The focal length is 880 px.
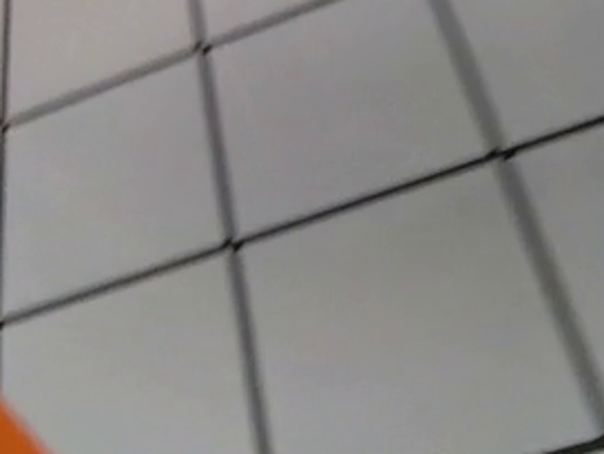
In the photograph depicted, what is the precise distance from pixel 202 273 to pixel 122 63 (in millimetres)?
120

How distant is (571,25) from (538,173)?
0.208ft

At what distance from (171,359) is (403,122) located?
0.390 ft

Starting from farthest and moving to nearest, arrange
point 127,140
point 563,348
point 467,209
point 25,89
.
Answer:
point 25,89 → point 127,140 → point 467,209 → point 563,348

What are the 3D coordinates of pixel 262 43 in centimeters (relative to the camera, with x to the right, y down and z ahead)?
(-1.7, -7.7, 36.3)

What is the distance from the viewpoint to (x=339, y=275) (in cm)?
30.0

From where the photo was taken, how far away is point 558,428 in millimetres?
255

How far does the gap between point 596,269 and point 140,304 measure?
15.7cm

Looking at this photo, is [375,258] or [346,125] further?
[346,125]

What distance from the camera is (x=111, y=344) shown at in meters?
0.317

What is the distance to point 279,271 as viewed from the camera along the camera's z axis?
309 mm

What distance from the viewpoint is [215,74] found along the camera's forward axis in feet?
1.192

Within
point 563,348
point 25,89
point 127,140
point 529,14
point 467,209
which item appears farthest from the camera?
point 25,89

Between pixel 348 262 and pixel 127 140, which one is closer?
pixel 348 262

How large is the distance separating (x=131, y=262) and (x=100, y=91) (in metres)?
0.091

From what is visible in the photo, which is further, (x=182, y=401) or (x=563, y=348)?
(x=182, y=401)

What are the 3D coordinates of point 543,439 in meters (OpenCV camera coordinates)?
(0.068, 0.060, 0.255)

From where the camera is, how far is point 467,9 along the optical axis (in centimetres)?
33.6

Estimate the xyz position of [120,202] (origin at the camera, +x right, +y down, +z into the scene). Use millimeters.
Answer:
(-73, -10, 347)

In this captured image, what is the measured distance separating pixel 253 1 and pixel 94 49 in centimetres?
7.9

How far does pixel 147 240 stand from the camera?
0.334m

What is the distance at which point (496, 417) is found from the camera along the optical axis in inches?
10.34

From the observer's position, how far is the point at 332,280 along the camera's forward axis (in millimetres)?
301
